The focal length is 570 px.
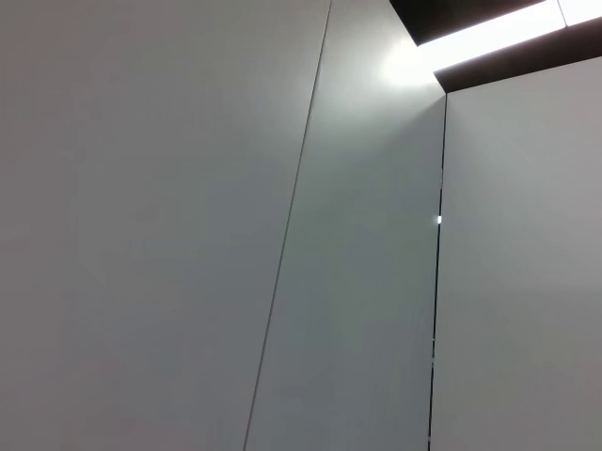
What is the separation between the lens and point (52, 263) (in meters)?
0.396

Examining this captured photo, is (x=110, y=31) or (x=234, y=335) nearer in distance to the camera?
(x=110, y=31)

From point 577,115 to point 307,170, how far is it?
59.0 centimetres

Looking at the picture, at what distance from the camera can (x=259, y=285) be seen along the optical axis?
58.0cm

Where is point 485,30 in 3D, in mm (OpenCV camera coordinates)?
(982, -1019, 2975)

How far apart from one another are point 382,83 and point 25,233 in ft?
2.044

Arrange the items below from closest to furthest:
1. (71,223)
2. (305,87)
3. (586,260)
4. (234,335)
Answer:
(71,223) → (234,335) → (305,87) → (586,260)

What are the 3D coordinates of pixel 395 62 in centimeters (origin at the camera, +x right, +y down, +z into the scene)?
(16.2, -26.6, 92.4)

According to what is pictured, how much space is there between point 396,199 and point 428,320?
21.9 cm

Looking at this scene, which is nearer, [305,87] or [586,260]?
[305,87]

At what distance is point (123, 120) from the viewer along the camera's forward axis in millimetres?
453

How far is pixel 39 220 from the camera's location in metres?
0.391

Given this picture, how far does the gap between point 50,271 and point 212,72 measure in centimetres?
24.8

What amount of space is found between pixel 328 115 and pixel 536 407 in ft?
1.703

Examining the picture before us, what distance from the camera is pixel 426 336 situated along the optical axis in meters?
0.944

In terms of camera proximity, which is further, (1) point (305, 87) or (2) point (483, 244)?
(2) point (483, 244)

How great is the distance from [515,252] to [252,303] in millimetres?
566

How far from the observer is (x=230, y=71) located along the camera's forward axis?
567 mm

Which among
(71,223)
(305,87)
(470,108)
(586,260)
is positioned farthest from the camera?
(470,108)

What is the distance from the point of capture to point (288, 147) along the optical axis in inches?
25.33

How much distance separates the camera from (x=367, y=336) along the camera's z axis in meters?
0.767

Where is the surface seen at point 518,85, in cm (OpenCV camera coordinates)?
(42.4, -27.0, 109.4)

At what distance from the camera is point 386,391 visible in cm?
79.9
